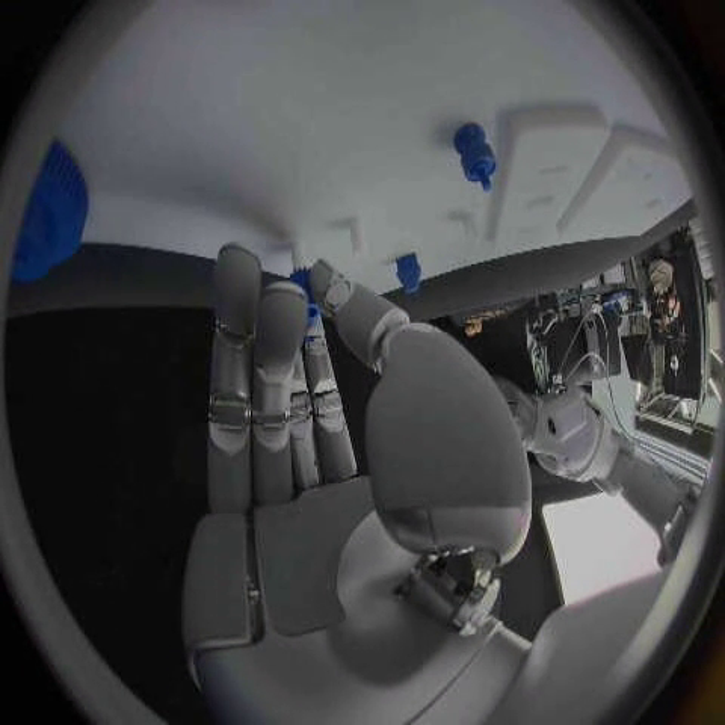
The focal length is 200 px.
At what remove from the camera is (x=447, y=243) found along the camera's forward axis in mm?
147

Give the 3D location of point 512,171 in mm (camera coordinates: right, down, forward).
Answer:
(76, -74, 65)

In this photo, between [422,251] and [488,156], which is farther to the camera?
[422,251]

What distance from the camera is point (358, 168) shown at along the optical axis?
0.072m

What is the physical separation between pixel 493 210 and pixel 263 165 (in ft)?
0.431

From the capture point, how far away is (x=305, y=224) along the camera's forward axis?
0.337 feet

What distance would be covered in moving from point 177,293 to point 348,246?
0.530 ft

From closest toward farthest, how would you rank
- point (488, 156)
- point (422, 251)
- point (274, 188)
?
point (488, 156) → point (274, 188) → point (422, 251)

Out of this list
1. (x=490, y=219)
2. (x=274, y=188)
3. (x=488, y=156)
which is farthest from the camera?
(x=490, y=219)

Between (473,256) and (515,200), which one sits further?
(473,256)

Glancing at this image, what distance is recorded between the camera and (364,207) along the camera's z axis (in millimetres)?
98

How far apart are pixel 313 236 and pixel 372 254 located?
5.4 centimetres

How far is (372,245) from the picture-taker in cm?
13.9

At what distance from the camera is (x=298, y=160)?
63mm

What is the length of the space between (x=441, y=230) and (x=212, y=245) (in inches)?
5.90

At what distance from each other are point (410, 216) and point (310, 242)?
0.064 meters

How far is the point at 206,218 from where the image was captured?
7.4 cm

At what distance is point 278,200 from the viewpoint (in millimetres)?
80

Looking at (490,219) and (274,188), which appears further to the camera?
(490,219)

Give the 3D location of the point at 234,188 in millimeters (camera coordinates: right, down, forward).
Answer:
(-52, -59, 65)

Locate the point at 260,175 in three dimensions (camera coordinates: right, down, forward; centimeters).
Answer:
(-3.9, -6.1, 6.4)

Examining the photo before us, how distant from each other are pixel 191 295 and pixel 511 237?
292 mm

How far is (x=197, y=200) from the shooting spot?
0.062 meters
